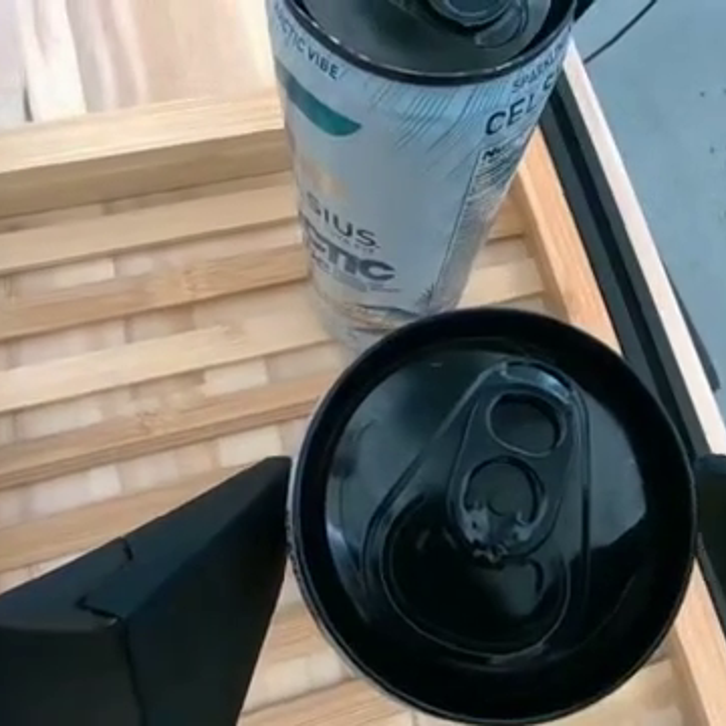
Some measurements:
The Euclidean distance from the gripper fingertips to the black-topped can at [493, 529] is 1.5 cm.
